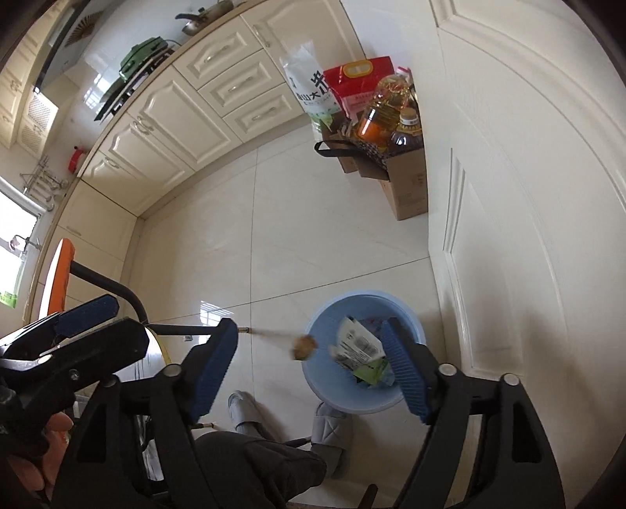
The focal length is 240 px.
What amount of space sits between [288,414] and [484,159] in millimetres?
853

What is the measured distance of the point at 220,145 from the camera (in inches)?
52.29

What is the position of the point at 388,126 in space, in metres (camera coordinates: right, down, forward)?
(0.234, -0.375, 0.588)

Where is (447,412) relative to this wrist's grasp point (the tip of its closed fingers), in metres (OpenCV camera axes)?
(0.043, 0.012, -0.075)

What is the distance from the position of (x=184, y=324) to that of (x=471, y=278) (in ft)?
3.989

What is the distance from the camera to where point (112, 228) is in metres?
1.496

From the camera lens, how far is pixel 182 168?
143.0 cm

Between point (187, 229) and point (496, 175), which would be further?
point (187, 229)

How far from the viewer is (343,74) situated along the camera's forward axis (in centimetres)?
65.6

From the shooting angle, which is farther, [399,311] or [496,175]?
[399,311]

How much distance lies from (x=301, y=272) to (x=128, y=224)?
68.24 inches

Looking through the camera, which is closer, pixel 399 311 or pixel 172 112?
pixel 399 311

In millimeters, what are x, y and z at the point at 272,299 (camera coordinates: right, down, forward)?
(-134, 162, 923)

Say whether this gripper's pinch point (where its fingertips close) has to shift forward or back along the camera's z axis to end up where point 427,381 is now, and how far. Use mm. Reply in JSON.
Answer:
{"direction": "back", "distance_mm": 59}

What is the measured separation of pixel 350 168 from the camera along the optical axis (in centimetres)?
98.1

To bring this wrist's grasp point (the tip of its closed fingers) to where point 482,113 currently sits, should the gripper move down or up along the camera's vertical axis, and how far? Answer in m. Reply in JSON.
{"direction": "up", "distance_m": 0.144}

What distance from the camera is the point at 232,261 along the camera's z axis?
1096 mm

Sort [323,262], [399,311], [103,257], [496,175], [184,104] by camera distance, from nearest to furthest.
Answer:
[496,175] < [399,311] < [323,262] < [184,104] < [103,257]

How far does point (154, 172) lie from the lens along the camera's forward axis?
4.610ft

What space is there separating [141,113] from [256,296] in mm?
1262

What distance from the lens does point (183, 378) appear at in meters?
0.068

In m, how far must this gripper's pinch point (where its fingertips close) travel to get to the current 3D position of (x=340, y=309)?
0.434

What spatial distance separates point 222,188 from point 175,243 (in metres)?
0.466

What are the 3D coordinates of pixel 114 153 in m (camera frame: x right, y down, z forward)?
(-1.324, -0.715, 1.148)

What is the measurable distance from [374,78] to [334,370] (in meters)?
0.924

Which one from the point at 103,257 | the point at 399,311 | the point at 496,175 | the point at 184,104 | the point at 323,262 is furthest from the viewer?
the point at 103,257

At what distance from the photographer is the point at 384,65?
0.599 meters
